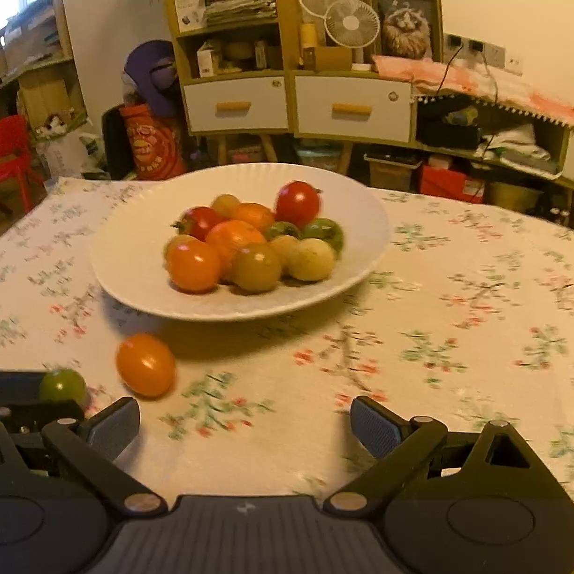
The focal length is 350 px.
### Which way, left or right in the image, would the pale yellow fruit near <313, 259> be shoved if the orange fruit near <194, 263> were pushed straight into it? Return JSON.
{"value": "right"}

### Suppose the pale yellow fruit near <313, 259> slid a tiny bit right within the picture. Would its on-screen distance from the orange fruit near <194, 263> grow? Return JSON.
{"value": "yes"}

### To drop the white plate near <128, 246> out of the shot soonest, which way should the camera pan, right or left? Return JSON.
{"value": "right"}

### Suppose two grippers wait at opposite side edges of the image. Which one, left or right, has the shorter reach to the white plate near <128, 246>? Return JSON.
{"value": "left"}

### If each object's y is its pixel distance from the top edge of the image, which is nearer zero, the pale yellow fruit near <313, 259> or the orange tomato near <147, 367>? Return JSON.
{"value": "the pale yellow fruit"}

